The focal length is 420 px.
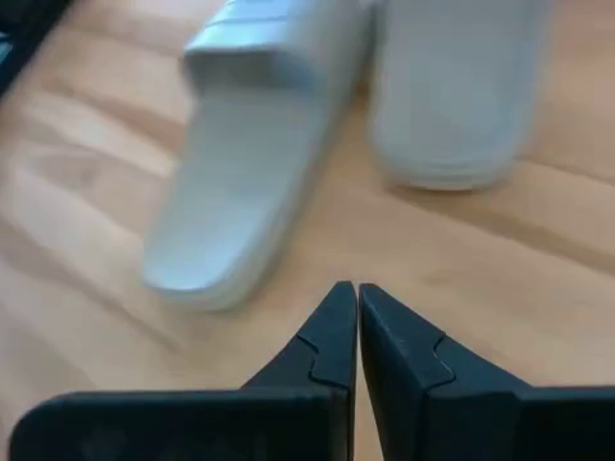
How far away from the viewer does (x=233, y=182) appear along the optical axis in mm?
269

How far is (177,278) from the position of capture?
9.74 inches

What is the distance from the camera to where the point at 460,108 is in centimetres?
20.7

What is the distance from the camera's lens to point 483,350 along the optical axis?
0.187 metres

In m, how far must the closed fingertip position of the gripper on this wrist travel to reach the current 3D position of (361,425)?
0.113

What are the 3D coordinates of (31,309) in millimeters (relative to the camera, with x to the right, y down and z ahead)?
(-200, 57, 308)

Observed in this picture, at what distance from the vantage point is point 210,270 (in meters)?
0.242

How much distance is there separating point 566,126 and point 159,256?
244 mm

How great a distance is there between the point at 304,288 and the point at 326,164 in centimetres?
7.8

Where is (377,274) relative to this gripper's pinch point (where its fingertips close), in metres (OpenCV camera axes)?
(0.021, 0.005, 0.110)

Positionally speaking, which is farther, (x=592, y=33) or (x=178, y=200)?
(x=178, y=200)

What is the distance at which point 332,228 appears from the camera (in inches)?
9.37

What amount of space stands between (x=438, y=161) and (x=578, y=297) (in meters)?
0.089

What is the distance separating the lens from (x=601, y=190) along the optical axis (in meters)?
0.191

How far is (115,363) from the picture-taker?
26.2cm

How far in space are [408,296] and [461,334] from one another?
31mm

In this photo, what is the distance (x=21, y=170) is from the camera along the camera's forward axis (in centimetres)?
37.7

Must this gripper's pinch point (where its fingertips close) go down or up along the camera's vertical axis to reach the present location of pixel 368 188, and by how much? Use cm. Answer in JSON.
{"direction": "up", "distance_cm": 4.2}

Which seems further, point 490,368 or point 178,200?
point 178,200

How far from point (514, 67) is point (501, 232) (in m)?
0.086

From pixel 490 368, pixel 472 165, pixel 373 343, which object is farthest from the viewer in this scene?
pixel 472 165

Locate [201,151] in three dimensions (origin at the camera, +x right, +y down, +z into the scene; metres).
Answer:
(-0.072, -0.054, 0.288)

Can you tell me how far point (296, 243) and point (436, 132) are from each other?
9.8cm

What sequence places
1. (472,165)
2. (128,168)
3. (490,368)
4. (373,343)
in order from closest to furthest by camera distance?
1. (490,368)
2. (373,343)
3. (472,165)
4. (128,168)

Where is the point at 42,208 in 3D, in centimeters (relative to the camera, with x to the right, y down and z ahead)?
(-21.5, -1.8, 34.6)

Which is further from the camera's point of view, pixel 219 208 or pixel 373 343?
pixel 219 208

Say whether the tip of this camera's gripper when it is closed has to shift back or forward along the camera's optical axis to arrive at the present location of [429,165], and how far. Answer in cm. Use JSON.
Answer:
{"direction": "forward", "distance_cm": 9.8}
